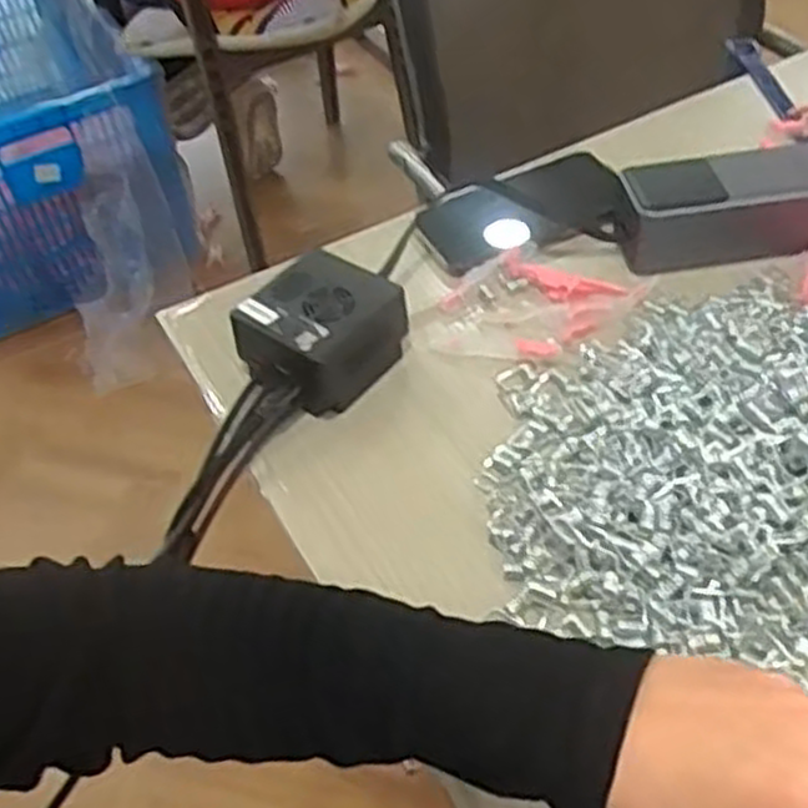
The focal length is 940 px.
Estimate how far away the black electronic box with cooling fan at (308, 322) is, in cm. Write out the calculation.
Endpoints: (262, 380), (386, 278)
Actual size: about 9.5 cm
Size in pixels = sqrt((386 - 262)^2 + (380 - 278)^2) = 161 px
Distance from the camera = focal length * actual size / size in pixels = 940 * 9.5 / 161 = 55.5 cm
